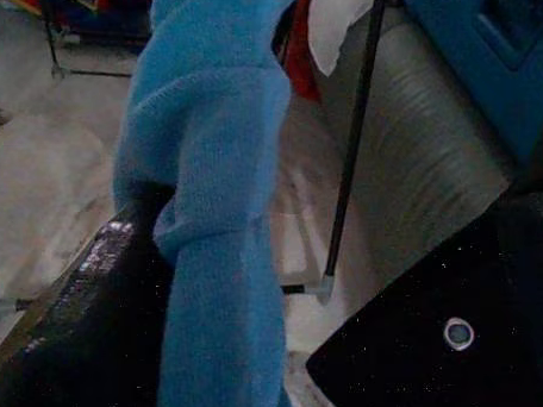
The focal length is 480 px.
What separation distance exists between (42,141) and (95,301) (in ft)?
3.501

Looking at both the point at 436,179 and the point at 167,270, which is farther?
the point at 436,179

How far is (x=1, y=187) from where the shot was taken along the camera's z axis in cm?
93.7

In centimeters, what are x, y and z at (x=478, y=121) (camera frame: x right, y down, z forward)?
(27.4, -10.8, 61.7)

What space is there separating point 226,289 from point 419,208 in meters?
0.617

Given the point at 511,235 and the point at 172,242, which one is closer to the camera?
the point at 172,242

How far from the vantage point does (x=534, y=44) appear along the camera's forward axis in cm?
52.3

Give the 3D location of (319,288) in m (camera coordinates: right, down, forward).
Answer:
(0.090, 0.156, 0.890)

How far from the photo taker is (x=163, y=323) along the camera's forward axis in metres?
0.074

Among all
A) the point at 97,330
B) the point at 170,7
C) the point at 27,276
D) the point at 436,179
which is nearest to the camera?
the point at 97,330

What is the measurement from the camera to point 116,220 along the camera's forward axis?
0.258 feet

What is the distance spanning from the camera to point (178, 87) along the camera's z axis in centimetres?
7.7

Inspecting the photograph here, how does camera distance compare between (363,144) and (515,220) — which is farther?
(363,144)

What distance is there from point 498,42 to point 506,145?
13.0 centimetres

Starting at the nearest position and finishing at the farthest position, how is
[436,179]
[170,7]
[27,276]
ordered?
[170,7] → [436,179] → [27,276]

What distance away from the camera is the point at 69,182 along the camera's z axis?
96.7 cm

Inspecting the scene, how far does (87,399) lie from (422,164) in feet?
2.065

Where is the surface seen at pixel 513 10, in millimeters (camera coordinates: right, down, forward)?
(286, -229, 540)

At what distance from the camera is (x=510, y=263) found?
0.302 ft

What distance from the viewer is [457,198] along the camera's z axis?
0.592m

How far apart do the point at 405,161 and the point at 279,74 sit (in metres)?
0.625

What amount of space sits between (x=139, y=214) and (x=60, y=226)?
900 mm

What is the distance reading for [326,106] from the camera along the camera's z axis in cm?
93.7
